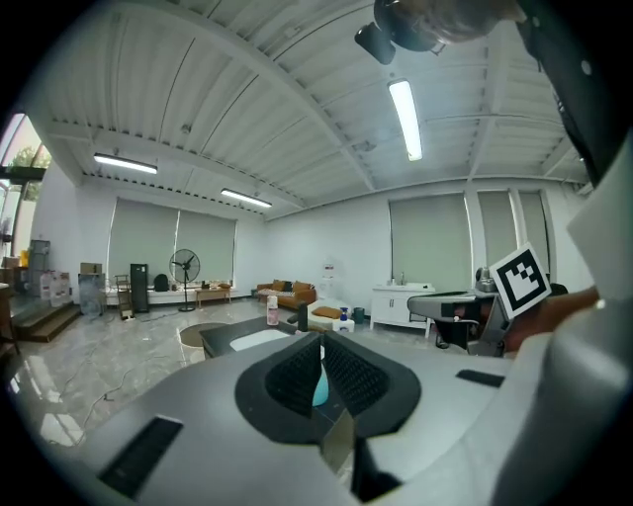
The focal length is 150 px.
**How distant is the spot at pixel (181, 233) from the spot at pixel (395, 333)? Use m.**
around 5.227 metres

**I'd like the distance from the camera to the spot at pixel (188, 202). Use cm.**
around 309.7 centimetres

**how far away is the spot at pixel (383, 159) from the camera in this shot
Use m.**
around 2.104 metres

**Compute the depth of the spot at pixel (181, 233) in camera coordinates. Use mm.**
around 3048 millimetres

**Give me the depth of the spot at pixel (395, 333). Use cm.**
around 216.0 centimetres

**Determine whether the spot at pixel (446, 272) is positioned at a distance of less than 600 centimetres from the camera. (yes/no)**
yes

